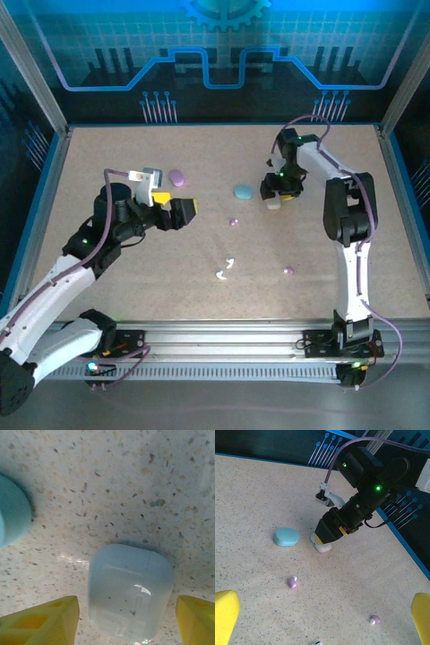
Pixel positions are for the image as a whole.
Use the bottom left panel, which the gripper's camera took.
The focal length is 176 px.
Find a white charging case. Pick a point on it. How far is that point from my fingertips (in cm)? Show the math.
Where the fingertips would meet: at (127, 604), depth ≈ 9.3 cm
White charging case: at (129, 591), depth ≈ 8.9 cm
Forward = object depth - fingertip depth = 8.9 - 9.3 = -0.4 cm
Right of the fingertips ≈ 0.1 cm
Down from the fingertips ≈ -0.8 cm
Straight-line distance = √(forward² + right² + down²) = √((-0.4)² + 0.1² + (-0.8)²) = 0.9 cm
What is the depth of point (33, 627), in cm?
7.3
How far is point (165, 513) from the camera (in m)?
0.087
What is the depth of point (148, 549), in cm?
9.6
